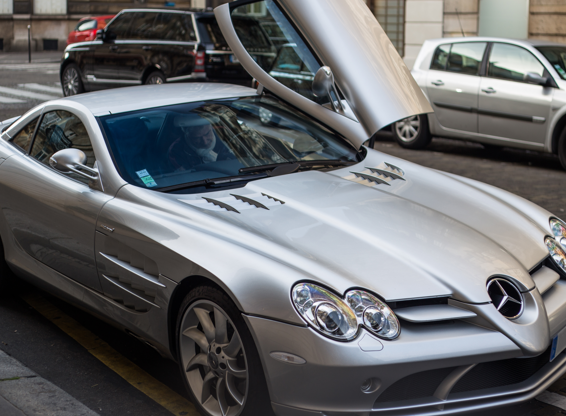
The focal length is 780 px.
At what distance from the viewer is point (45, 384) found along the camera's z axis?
12.2 feet

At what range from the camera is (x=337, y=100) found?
15.9 feet

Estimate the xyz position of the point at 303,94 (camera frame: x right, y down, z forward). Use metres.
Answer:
(0.13, -0.73, 5.01)

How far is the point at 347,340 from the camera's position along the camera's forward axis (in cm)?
289

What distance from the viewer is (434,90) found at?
35.2ft

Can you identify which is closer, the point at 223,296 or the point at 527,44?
the point at 223,296

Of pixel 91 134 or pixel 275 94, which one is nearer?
pixel 91 134

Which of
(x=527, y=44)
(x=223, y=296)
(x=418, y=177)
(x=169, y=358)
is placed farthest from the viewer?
(x=527, y=44)

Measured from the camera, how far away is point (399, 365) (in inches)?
114

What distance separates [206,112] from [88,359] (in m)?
1.48

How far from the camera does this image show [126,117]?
4.26 metres

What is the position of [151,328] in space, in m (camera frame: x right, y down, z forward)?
(-0.61, 0.56, 3.62)

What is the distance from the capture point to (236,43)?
527 centimetres

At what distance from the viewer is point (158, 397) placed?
370 centimetres

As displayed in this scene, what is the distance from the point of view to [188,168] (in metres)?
4.07

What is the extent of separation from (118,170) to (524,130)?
7.07 m

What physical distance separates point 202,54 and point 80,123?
30.2 feet

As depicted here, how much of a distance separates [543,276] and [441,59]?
777cm

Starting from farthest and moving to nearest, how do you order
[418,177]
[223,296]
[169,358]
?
1. [418,177]
2. [169,358]
3. [223,296]

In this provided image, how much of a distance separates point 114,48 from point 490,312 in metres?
12.3

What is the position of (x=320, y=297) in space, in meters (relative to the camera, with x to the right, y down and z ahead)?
(0.14, 0.34, 2.98)

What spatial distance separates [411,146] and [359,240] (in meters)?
8.15

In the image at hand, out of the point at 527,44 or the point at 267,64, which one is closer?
the point at 267,64
